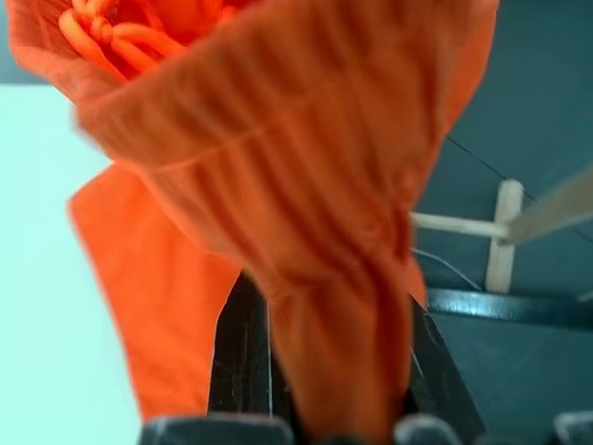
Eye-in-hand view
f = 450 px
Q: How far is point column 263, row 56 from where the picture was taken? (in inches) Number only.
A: 2.8
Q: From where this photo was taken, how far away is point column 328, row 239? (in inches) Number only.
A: 3.0
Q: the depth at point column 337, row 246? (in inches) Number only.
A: 3.0
